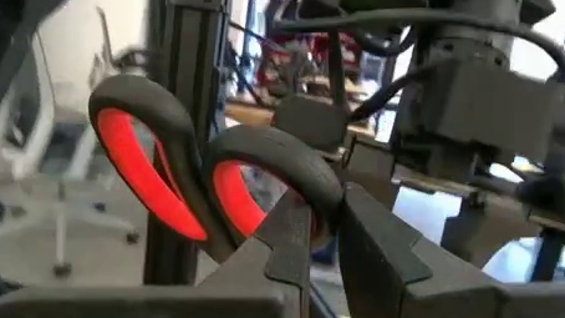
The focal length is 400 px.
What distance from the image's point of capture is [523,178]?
0.213 metres

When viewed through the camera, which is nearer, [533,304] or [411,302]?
[533,304]

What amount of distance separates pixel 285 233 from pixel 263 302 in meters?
0.041

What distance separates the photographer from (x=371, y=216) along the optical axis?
84 mm

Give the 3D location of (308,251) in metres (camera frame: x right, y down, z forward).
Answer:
(0.004, 0.016, 0.071)

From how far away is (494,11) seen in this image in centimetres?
22.6

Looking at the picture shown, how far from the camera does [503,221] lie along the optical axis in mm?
212

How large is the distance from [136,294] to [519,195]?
0.750ft

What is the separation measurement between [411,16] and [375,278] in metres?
0.193

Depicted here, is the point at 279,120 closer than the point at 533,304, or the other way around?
the point at 533,304

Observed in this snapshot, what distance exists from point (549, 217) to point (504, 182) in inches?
1.18

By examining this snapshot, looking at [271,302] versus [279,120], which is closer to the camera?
[271,302]

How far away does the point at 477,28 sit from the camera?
0.712 ft

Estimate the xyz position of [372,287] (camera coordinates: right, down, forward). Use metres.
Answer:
(0.015, 0.022, 0.069)

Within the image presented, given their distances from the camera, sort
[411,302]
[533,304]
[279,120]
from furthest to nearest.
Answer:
[279,120]
[411,302]
[533,304]

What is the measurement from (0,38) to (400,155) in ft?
1.216

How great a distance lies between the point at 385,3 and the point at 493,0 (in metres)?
0.064

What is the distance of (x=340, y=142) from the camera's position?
0.215 meters

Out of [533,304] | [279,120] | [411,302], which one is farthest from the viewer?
[279,120]

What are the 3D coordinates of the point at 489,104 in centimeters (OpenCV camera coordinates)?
(9.2, -2.4, 17.5)

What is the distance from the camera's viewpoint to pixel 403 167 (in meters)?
0.222

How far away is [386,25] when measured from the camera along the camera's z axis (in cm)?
22.8

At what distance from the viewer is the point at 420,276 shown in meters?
0.061
